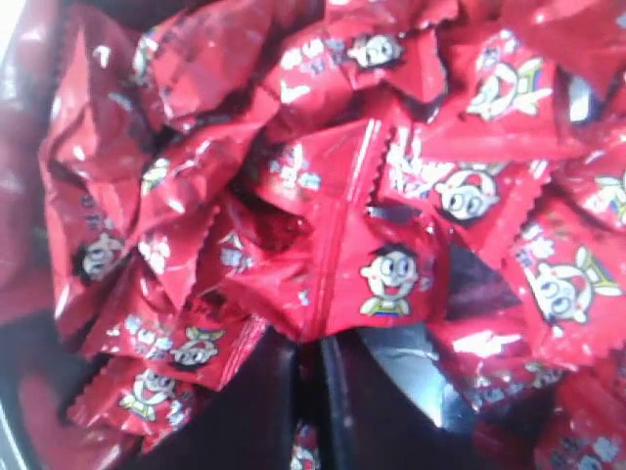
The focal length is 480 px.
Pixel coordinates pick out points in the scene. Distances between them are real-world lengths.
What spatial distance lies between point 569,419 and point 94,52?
12.9 centimetres

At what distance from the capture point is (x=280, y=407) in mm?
75

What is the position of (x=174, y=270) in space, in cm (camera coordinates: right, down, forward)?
(-3.1, 1.3, 11.0)

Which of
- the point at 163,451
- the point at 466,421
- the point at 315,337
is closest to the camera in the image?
the point at 163,451

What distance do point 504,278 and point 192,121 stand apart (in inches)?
2.96

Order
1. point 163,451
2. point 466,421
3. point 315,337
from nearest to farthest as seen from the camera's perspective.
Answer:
point 163,451
point 315,337
point 466,421

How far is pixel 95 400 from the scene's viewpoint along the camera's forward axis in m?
0.123

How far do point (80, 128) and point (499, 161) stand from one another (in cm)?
8.3

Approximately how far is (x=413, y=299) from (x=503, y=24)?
55 mm

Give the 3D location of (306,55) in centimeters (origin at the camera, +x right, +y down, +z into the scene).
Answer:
(-0.1, -3.3, 10.0)

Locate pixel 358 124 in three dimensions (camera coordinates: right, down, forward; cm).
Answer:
(1.0, -1.8, 9.9)

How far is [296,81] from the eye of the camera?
0.330ft

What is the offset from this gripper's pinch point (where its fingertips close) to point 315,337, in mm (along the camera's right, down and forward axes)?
(1, -7, -22)

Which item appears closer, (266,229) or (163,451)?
(163,451)

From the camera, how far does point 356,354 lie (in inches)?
3.62

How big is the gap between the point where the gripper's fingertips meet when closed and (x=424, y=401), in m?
0.035

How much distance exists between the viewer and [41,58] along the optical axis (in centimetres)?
10.0

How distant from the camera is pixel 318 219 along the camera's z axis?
98 millimetres

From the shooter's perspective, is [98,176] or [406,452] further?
[98,176]

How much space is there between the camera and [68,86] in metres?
0.099

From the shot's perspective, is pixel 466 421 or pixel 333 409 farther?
pixel 466 421

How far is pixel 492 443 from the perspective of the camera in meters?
0.117

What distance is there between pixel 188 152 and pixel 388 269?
4.7 cm

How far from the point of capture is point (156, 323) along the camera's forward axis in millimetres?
119

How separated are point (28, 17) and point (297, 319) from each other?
8.0cm

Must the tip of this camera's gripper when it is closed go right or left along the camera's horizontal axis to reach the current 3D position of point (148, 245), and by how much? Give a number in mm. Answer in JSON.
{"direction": "left", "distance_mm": 36}

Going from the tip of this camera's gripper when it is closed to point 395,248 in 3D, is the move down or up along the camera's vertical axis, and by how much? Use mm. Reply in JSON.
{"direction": "up", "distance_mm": 25}
